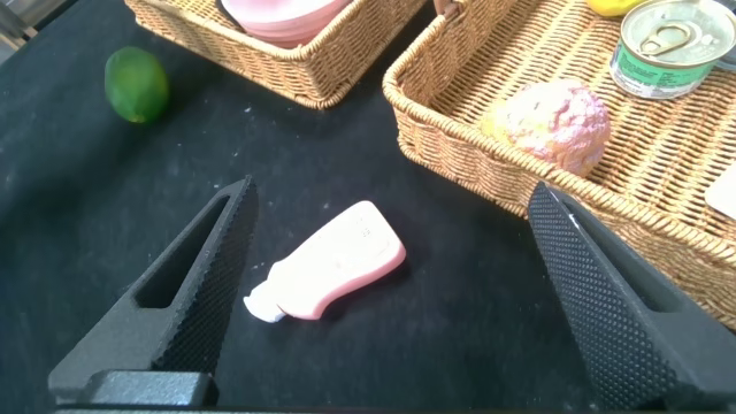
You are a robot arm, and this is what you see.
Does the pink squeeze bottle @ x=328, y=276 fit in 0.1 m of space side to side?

Yes.

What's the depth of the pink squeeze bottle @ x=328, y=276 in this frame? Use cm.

25 cm.

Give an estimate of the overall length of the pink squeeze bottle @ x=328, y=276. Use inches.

4 in.

